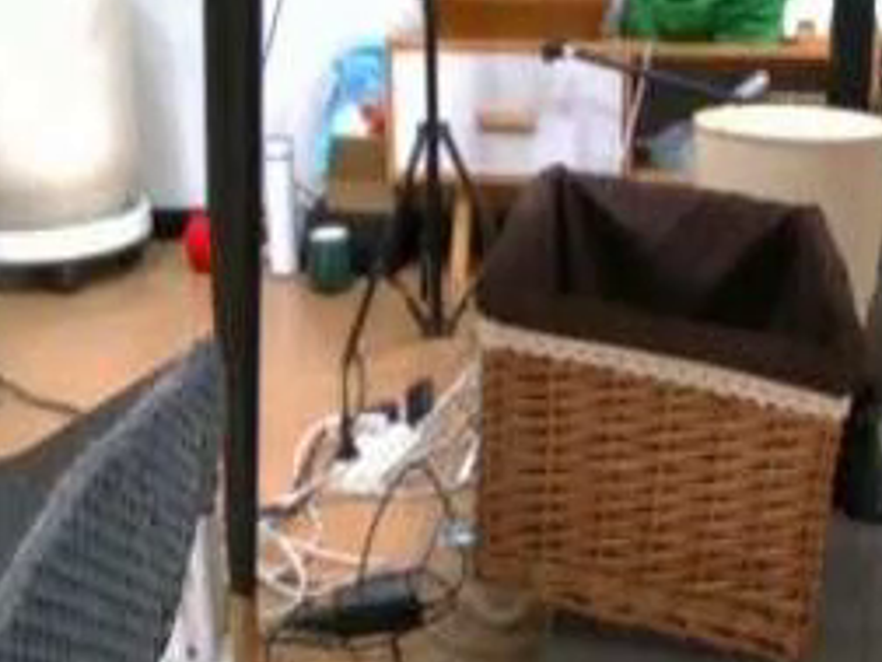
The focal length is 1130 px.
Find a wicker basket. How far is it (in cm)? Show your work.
Position in the image: (652, 488)
Endpoints: (481, 459), (823, 530)
Size in pixels = sqrt((823 - 481)**2 + (530 - 459)**2) = 349 px
Physical size ~ 28.6 cm
Distance from the camera = focal length * physical size / size in pixels = 1130 * 28.6 / 349 = 92.6 cm
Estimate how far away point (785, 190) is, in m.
1.296
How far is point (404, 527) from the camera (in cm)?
142.7
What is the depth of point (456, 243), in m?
2.348
